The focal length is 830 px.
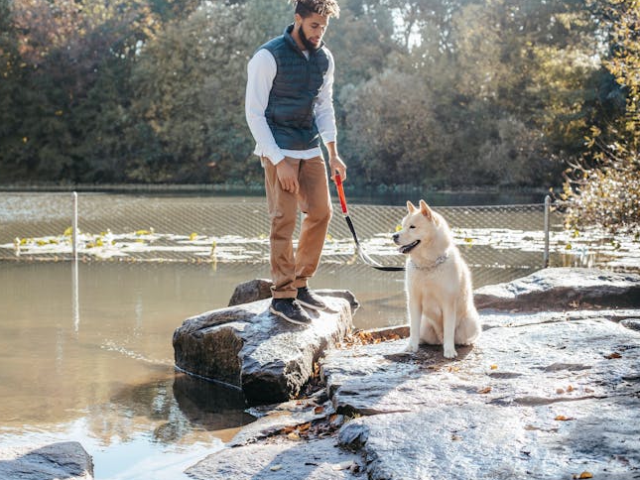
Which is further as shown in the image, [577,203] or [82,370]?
[577,203]

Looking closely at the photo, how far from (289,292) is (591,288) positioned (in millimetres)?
3255

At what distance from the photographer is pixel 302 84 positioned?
5572 millimetres

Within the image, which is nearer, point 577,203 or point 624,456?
point 624,456

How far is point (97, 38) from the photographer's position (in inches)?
1691

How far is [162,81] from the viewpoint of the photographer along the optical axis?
138 ft

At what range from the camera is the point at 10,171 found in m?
42.6

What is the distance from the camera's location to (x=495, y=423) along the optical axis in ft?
12.8

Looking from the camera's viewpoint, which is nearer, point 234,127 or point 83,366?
point 83,366

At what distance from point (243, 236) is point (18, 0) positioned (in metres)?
31.1

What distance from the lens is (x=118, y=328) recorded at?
754cm

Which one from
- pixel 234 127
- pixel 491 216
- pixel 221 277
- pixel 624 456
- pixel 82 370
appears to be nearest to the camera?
pixel 624 456

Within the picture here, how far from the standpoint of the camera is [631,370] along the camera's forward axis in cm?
464

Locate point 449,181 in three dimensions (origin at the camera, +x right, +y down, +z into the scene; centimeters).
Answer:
(548, -245, 3518)

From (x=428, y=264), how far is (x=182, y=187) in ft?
116

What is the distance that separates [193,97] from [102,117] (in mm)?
4811

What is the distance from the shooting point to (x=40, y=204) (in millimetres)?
25951

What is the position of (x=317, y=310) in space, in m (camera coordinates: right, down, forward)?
(-0.02, 0.53, 6.19)

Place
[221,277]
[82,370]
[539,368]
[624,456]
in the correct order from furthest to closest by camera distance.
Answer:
[221,277] → [82,370] → [539,368] → [624,456]

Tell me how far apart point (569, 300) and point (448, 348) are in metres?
2.78

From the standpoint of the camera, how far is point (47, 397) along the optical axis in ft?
17.4

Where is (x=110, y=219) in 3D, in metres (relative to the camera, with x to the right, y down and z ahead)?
(-5.37, -0.52, 21.19)

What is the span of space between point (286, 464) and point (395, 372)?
127cm
